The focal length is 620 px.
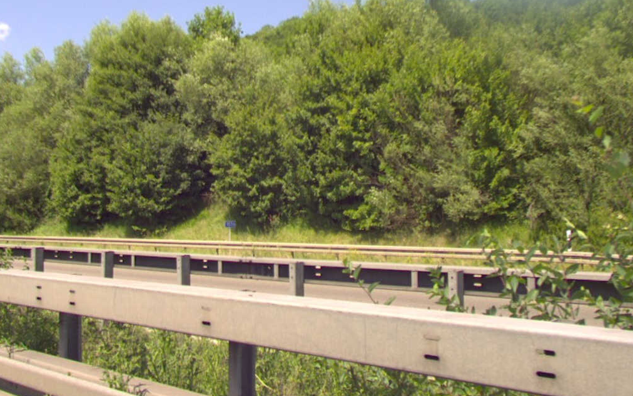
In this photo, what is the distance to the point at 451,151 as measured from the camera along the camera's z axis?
25.2 meters

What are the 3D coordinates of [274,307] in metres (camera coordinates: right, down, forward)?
(-0.75, 1.89, 11.03)

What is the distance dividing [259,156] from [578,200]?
49.7 ft

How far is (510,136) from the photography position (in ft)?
76.6

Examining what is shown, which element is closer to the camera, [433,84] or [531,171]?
[531,171]

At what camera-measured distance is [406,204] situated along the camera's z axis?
2651cm

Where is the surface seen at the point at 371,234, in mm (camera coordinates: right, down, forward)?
(2307, 1526, 27239)

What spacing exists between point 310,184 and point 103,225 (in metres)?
17.4

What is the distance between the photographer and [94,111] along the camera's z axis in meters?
38.4

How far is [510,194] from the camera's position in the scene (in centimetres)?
2395

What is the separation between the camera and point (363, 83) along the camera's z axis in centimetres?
2824

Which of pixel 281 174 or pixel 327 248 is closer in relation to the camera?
pixel 327 248

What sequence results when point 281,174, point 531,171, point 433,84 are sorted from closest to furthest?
point 531,171
point 433,84
point 281,174

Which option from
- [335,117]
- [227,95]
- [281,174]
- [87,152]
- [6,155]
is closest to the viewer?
[335,117]

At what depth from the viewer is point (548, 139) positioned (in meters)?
21.6

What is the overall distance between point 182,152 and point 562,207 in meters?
21.0

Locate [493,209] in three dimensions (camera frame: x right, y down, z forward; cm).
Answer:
(655, 45, 2429)

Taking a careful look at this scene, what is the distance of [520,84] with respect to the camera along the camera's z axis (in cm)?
2460

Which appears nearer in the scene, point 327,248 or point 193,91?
point 327,248

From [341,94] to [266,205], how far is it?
6.39 metres

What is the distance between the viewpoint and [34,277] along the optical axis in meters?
8.12

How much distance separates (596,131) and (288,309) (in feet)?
54.5

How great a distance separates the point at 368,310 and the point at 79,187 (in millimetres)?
33044
